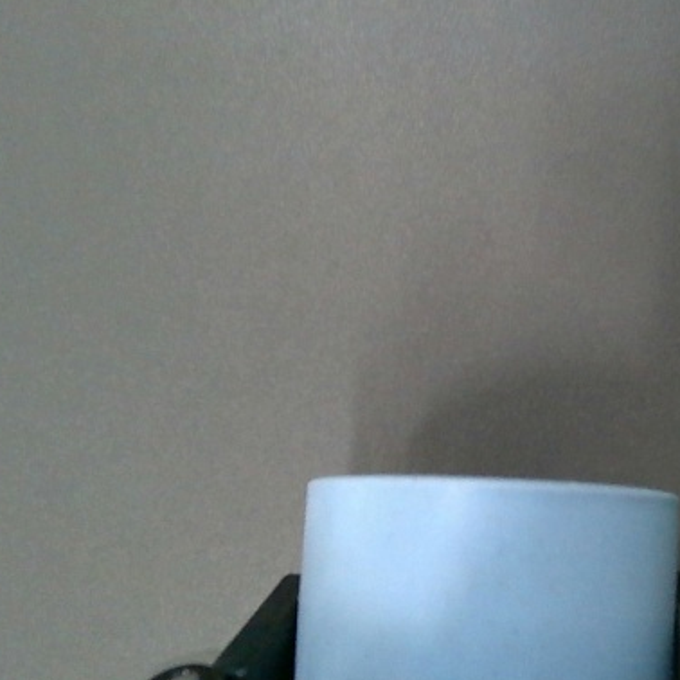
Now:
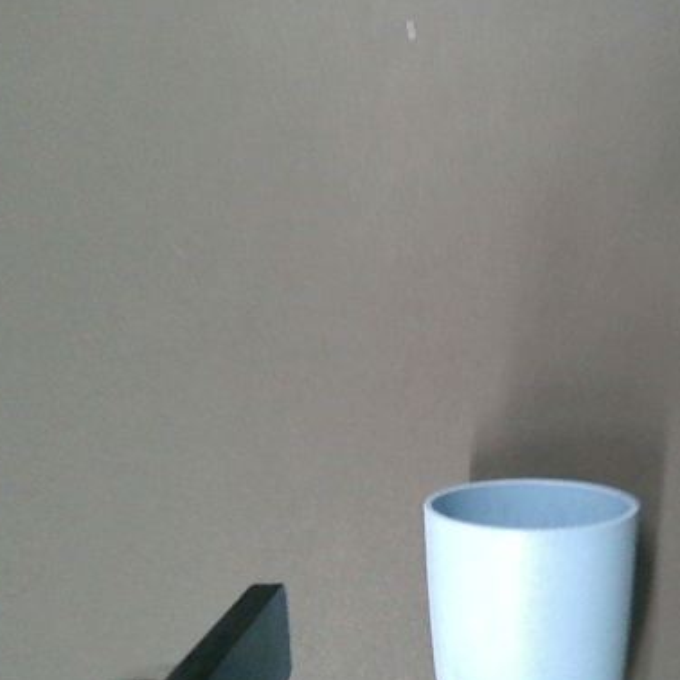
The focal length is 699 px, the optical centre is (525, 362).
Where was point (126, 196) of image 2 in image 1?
out of view
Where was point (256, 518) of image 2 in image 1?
[43, 568]
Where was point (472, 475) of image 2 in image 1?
hidden
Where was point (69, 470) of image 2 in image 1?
out of view
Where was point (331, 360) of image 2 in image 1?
[163, 313]
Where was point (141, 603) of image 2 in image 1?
out of view
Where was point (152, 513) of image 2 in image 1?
out of view
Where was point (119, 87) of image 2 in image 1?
out of view
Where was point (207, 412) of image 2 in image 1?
out of view
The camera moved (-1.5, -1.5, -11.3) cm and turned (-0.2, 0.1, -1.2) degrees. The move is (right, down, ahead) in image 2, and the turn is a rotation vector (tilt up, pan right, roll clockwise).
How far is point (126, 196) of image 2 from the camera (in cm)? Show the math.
Match in image 1: out of view, so can't triangulate
Estimated depth: about 31.0 cm
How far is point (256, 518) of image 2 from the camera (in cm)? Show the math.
Match in image 1: (43, 568)
Lens distortion: small
With the camera's turn undone = (43, 568) rotated by (0.2, -0.1, 1.2) degrees = (37, 555)
Parallax in x = 37 - 256 = -219 px
Pixels from centre = 37 - 525 = -488 px
Depth = (focal length * move right - pixels from centre * move ahead) / parallax = (699 * (-1.5) - (-488) * (-11.3)) / (-219) = (-1048.5 - 5514.4) / (-219) = -6562.9 / (-219) = 30.0 cm
